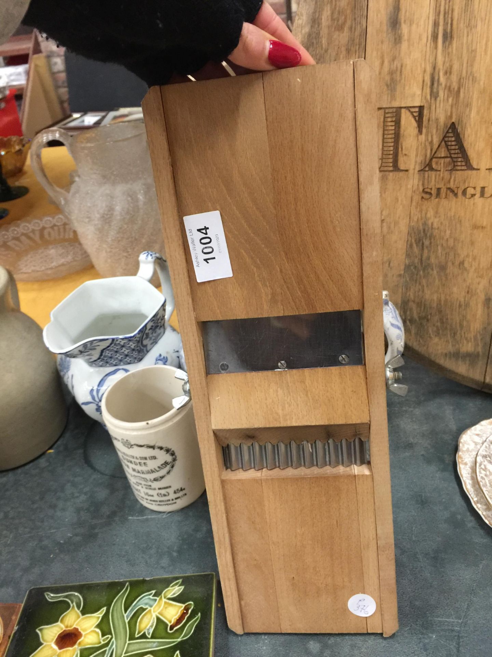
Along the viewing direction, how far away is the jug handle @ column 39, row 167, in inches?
The depth is 34.0 inches.

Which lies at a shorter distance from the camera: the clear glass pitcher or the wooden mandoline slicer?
The wooden mandoline slicer, it seems.

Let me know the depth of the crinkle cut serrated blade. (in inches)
22.3 inches, roughly.

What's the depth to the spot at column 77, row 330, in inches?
Roughly 30.9 inches.

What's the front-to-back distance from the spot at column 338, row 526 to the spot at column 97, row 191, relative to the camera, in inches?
About 13.1 inches.

